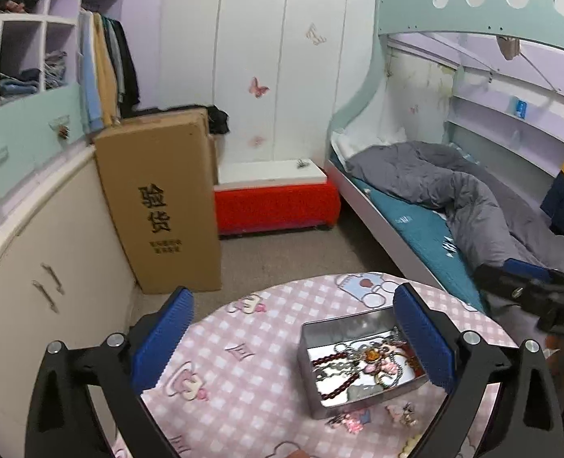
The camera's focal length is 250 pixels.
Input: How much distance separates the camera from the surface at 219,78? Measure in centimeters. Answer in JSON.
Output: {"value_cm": 126.6}
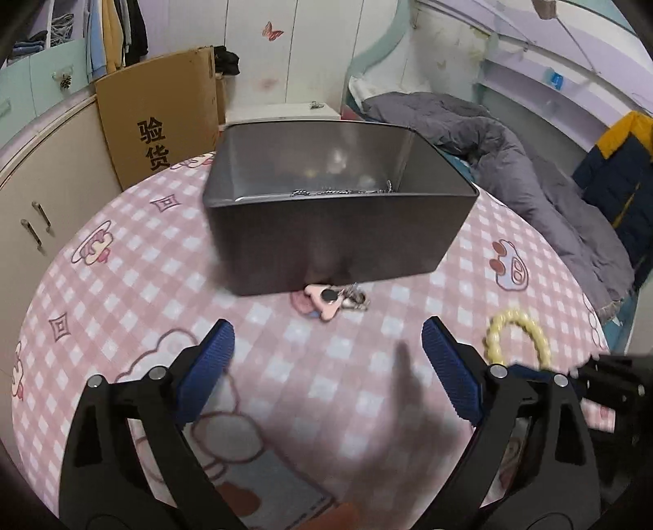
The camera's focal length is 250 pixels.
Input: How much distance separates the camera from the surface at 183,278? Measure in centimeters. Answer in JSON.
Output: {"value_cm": 14.2}
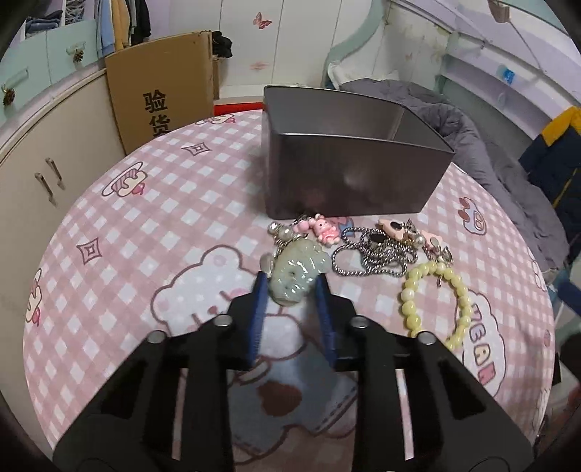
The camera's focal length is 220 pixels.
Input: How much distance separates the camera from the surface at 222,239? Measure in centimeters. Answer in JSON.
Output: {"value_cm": 14.4}
